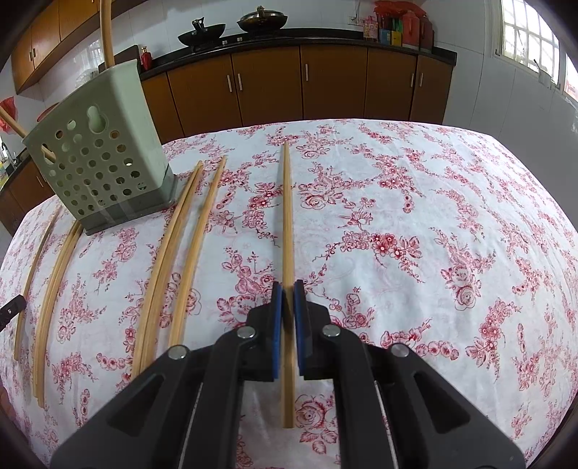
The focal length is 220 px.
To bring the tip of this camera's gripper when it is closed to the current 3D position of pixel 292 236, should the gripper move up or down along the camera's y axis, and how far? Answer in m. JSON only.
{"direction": "up", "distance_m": 0.036}

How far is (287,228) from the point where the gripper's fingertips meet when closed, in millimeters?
52

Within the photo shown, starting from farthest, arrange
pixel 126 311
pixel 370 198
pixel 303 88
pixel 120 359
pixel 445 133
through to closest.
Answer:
1. pixel 303 88
2. pixel 445 133
3. pixel 370 198
4. pixel 126 311
5. pixel 120 359

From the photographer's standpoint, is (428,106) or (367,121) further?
(428,106)

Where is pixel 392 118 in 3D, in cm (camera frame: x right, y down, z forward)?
(73.8, -82.6, 128.3)

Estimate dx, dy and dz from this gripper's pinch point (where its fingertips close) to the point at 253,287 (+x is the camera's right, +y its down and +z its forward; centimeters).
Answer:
(-2.3, -0.4, 0.5)

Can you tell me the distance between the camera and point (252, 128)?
0.287 meters

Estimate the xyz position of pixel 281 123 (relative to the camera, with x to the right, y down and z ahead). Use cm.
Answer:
(-0.9, -16.1, 29.2)

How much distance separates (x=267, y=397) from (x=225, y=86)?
1.345 m

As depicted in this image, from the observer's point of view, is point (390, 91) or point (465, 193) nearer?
point (465, 193)

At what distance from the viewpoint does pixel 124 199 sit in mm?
169

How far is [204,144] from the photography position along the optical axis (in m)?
0.270

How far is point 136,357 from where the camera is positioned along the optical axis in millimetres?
99

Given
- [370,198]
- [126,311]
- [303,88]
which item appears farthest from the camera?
[303,88]

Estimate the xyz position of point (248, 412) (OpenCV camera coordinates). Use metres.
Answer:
(-0.020, 0.091, 0.086)

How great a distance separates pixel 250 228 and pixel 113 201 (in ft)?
0.473

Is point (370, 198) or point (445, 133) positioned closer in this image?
point (370, 198)

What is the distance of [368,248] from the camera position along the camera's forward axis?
14.8cm

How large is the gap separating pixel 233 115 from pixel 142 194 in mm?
1216

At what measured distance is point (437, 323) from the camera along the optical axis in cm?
10.7

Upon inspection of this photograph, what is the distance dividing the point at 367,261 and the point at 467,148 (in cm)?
31.4

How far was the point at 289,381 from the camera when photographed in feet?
0.319

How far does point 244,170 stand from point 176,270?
0.404 ft

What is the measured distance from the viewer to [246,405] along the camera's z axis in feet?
0.292

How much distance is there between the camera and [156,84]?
0.880 meters

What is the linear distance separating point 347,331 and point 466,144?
393mm

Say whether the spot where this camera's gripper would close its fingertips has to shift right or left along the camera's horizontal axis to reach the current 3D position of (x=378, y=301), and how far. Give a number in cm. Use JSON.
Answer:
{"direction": "right", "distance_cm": 5.3}
